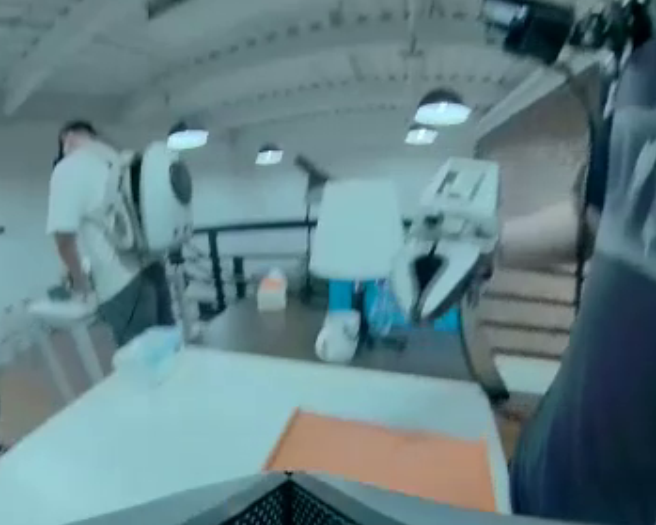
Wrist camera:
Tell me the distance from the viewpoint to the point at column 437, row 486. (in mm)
242 millimeters
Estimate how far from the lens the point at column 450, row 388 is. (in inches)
20.8 inches
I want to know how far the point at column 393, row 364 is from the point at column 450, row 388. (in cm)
14.0 centimeters
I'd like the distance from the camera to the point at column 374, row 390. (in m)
0.527 meters
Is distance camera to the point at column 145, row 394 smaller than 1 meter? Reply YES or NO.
YES
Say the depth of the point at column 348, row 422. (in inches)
13.4 inches
